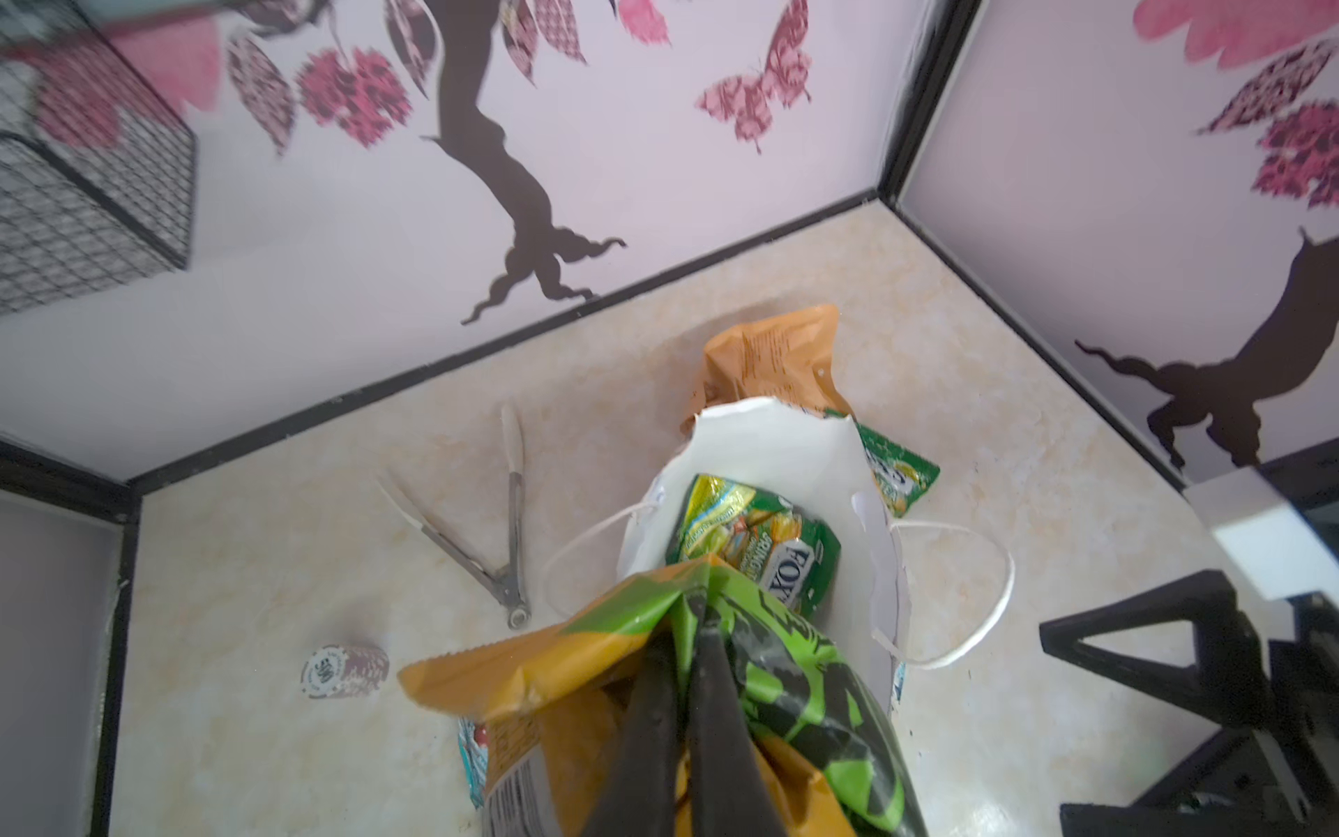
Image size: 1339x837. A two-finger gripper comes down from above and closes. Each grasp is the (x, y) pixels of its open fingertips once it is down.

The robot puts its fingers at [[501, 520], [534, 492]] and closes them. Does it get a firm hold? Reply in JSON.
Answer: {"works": true}

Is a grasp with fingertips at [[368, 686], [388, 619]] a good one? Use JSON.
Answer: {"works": false, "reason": "finger_hits_object"}

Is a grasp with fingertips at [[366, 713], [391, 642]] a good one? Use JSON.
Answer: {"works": false, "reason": "slips"}

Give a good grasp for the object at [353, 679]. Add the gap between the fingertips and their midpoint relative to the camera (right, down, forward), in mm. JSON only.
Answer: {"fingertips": [[333, 712], [358, 634]], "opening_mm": 60, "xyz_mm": [-311, 240, 437]}

